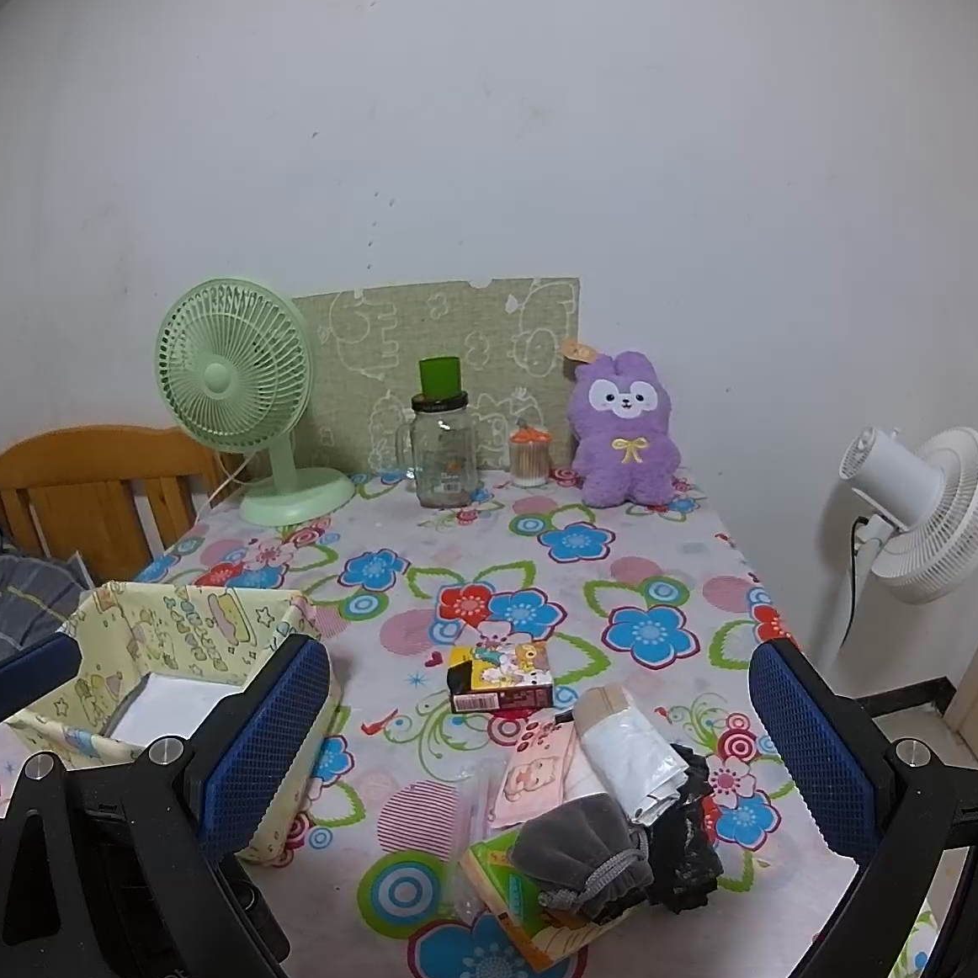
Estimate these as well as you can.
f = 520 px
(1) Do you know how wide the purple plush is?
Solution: I'd estimate 4.6 in.
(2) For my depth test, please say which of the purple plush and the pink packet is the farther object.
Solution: Probably the purple plush.
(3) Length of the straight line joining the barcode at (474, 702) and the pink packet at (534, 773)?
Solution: They're about 3.5 in apart.
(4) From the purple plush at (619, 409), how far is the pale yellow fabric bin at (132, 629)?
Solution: My estimate is 23.1 in.
